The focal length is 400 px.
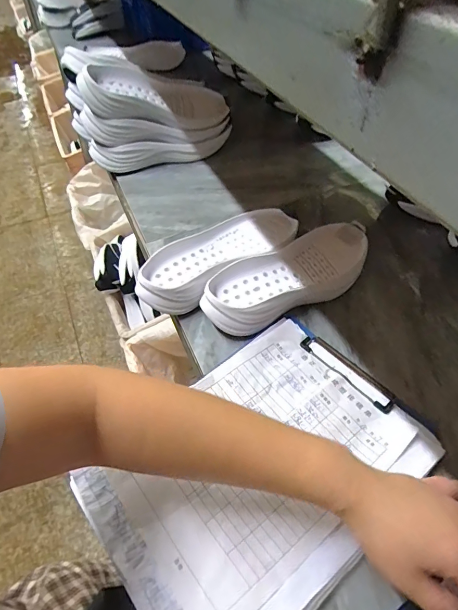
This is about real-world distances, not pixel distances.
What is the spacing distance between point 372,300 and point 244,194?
0.302 m

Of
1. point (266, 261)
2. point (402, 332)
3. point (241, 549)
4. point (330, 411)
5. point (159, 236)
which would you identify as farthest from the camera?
point (159, 236)

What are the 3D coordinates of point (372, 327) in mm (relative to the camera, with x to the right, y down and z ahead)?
(179, 27, 495)

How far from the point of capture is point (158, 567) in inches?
12.81

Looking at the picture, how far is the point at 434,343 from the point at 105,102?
0.672 meters

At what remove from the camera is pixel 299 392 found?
43.9cm

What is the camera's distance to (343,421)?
41.5cm

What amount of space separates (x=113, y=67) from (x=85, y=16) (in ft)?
3.123

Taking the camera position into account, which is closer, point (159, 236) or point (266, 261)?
point (266, 261)

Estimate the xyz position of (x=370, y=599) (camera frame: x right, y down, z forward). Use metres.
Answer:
(0.114, 0.237, 0.322)

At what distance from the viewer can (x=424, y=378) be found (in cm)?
44.5

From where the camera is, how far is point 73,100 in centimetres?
80.7

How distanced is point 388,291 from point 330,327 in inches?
4.31

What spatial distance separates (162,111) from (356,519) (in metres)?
0.743

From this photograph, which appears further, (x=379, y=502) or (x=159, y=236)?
(x=159, y=236)

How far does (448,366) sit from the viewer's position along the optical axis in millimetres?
456

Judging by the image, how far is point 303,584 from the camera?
1.032 ft

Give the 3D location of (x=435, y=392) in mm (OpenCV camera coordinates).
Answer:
(225, 95, 434)

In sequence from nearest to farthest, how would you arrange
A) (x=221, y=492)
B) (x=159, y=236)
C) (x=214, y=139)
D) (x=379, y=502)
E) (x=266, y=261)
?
(x=379, y=502), (x=221, y=492), (x=266, y=261), (x=159, y=236), (x=214, y=139)

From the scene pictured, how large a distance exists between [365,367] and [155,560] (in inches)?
11.45

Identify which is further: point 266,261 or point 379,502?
point 266,261

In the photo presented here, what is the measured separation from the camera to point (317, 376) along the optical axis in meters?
0.452

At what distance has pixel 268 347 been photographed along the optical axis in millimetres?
469
